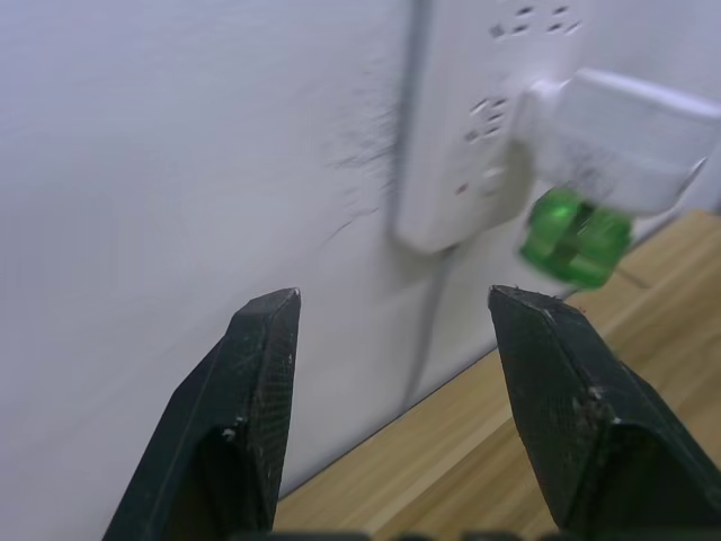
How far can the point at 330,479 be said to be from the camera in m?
0.302

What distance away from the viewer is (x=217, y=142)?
15.4 centimetres

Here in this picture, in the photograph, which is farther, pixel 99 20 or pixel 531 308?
pixel 99 20

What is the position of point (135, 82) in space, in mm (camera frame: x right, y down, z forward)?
(-67, -55, 129)

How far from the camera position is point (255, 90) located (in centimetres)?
15.2

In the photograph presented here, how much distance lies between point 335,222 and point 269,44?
8.2cm

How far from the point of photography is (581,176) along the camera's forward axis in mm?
181

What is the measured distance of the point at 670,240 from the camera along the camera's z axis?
0.537 meters

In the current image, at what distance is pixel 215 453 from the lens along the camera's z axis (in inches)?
2.42

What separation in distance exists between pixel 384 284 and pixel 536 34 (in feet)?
0.463

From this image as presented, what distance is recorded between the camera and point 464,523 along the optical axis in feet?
0.917

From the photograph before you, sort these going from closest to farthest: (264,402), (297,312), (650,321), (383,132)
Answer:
(264,402) → (297,312) → (383,132) → (650,321)

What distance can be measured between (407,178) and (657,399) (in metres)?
0.155

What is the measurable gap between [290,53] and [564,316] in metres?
0.128

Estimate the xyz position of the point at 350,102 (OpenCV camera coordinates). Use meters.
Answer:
(-0.004, -0.068, 0.179)

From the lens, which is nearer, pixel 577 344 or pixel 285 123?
pixel 577 344

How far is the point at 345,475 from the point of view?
1.000 ft

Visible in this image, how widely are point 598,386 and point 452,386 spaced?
310 mm

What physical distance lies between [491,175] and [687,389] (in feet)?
0.934

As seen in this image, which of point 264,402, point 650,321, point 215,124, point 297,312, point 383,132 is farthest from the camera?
point 650,321

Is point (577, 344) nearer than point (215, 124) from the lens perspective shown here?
Yes

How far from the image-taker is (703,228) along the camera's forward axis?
21.97 inches

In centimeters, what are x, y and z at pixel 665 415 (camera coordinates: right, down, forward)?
(4.2, 2.0, 6.1)
